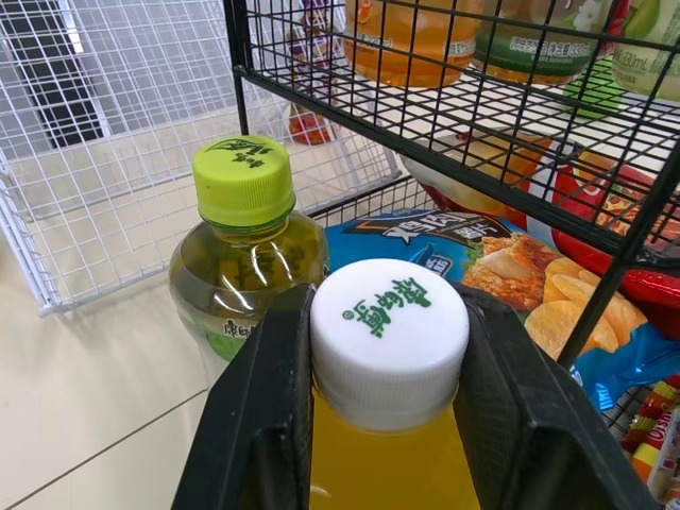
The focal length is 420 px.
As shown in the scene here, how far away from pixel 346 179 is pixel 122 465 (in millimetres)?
342

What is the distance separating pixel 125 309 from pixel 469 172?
0.268 metres

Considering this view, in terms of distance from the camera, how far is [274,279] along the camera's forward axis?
13.8 centimetres

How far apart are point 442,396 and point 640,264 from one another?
0.061 meters

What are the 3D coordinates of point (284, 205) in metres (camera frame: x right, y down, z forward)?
(-0.019, -0.016, 0.134)

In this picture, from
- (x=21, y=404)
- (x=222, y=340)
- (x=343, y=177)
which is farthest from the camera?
(x=343, y=177)

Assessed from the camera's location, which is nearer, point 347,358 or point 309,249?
point 347,358

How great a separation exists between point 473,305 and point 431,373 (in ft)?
0.055

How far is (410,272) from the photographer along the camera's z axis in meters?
0.090

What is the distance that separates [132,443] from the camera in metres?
0.226

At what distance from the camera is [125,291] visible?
1.014 ft

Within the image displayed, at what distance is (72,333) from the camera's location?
0.285 m

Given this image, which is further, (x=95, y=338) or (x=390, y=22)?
(x=95, y=338)

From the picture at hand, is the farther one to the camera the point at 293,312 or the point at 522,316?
the point at 522,316

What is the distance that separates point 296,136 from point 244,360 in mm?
464

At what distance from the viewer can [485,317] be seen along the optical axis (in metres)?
0.077

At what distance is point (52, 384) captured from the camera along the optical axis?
25.8cm

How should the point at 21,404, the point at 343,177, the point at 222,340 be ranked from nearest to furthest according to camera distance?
the point at 222,340 < the point at 21,404 < the point at 343,177

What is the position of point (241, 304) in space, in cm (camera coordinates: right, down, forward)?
(-3.4, 1.5, 13.6)

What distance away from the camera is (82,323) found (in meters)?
0.291

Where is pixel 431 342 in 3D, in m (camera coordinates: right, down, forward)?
(0.015, 0.015, 0.074)

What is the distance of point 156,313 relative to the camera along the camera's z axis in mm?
293

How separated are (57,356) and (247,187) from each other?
237 mm
